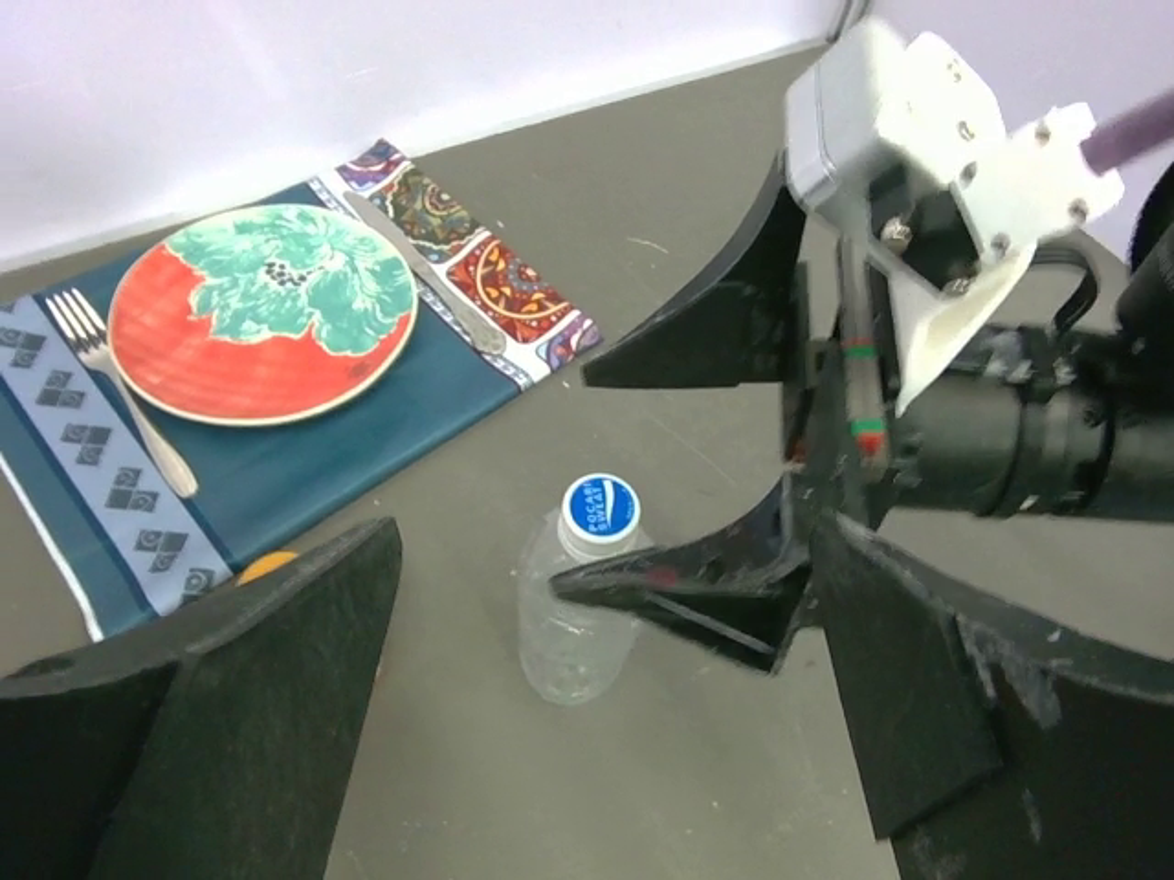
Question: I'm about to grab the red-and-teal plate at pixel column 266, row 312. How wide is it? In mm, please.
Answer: 217 mm

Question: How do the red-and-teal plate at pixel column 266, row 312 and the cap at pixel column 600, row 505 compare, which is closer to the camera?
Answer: the cap

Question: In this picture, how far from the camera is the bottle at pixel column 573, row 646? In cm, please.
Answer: 35.2 cm

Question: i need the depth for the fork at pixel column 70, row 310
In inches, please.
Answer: 21.2 in

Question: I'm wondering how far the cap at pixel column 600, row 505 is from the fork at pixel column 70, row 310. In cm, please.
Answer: 49.7 cm

